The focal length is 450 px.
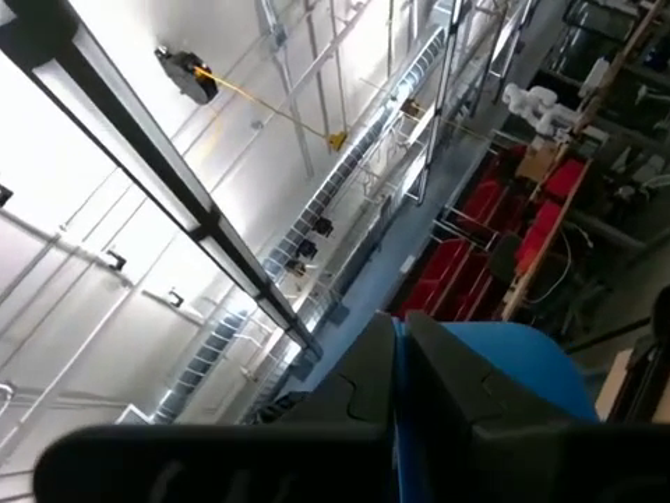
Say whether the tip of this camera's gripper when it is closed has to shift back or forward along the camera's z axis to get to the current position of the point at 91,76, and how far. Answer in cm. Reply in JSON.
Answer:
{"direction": "forward", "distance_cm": 108.9}

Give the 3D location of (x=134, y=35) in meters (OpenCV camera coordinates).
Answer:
(-0.889, -0.957, 2.021)

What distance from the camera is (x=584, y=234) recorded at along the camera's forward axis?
11.179ft

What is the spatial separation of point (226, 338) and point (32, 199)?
1953mm

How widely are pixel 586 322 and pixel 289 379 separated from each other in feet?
8.89

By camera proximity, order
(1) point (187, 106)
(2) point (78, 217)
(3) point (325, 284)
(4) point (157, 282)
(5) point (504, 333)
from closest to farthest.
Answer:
(5) point (504, 333)
(2) point (78, 217)
(1) point (187, 106)
(4) point (157, 282)
(3) point (325, 284)

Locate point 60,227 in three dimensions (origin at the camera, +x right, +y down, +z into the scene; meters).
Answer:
(-1.307, -0.116, 2.172)

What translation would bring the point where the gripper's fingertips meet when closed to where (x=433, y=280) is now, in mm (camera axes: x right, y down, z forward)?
(839, 229, 3780)

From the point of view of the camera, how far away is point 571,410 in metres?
0.08

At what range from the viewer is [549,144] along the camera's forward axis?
346.8 centimetres

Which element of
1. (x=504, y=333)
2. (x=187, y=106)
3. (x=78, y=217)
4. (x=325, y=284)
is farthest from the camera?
(x=325, y=284)

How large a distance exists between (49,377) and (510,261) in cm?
317.7

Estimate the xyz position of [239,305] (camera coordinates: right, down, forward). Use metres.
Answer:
(-0.759, 0.429, 3.615)

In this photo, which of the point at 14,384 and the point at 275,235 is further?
the point at 275,235

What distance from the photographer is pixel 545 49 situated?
4712 mm

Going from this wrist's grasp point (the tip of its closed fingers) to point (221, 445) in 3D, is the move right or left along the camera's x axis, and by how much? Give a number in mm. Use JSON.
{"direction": "left", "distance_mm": 22}

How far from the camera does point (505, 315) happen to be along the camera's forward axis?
10.015 ft

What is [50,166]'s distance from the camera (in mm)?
2012

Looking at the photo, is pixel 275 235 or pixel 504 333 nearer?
pixel 504 333

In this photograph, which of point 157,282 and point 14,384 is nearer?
point 14,384

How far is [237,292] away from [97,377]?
1.14 metres

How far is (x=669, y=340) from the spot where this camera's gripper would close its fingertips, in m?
0.64

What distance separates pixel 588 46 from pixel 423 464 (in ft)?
18.01

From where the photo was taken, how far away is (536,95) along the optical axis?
305.3 centimetres

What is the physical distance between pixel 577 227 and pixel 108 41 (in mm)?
3183

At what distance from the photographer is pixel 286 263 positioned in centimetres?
388.2

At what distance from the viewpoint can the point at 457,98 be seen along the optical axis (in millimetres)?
4919
